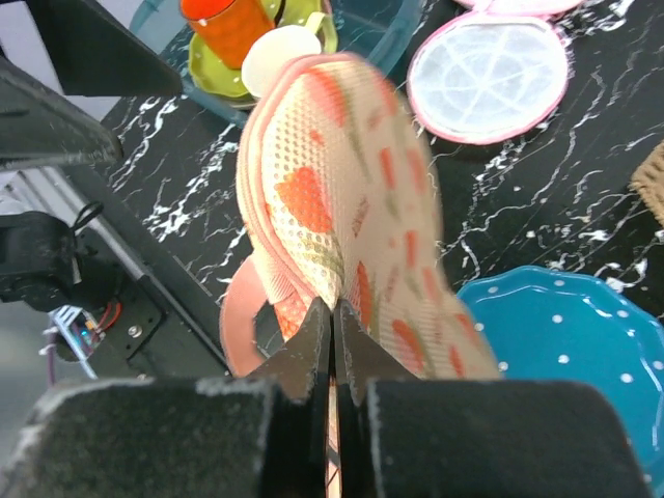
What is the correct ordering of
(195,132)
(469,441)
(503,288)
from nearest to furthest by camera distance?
1. (469,441)
2. (503,288)
3. (195,132)

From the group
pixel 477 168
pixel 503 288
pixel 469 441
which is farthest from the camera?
pixel 477 168

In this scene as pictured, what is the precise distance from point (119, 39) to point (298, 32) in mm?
202

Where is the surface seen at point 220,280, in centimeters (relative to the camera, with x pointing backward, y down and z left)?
(-46.7, 3.1, 13.3)

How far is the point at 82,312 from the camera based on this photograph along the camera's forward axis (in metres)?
0.518

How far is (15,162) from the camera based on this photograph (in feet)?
0.569

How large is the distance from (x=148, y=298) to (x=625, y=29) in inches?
23.31

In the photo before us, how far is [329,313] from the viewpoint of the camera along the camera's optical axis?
125mm

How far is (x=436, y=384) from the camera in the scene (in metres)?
0.034

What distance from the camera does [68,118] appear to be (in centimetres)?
16.4

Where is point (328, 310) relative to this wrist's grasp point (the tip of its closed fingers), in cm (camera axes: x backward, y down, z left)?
(2.2, -0.2, 0.1)

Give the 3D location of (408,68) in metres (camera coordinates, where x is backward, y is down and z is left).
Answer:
(-0.474, -0.216, -0.085)

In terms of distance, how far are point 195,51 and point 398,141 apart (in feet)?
1.541

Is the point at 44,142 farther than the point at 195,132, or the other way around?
the point at 195,132

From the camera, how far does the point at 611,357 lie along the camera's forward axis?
12.59 inches

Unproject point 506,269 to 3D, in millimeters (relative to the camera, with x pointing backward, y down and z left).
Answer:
(-375, 15, -158)

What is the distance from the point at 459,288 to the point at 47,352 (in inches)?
19.67

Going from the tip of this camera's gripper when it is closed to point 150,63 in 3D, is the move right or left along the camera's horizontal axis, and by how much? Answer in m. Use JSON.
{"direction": "left", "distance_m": 0.107}

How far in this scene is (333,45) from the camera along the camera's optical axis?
1.433 feet

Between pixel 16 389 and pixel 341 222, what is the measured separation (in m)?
0.576

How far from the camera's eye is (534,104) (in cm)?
39.7

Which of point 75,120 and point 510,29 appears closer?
point 75,120

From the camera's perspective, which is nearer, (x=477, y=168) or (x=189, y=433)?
(x=189, y=433)

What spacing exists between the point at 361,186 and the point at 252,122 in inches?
1.92

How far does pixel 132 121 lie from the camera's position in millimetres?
598

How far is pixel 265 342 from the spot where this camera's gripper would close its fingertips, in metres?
0.296

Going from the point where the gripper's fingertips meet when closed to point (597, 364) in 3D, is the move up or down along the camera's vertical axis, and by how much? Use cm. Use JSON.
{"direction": "down", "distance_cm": 7.0}
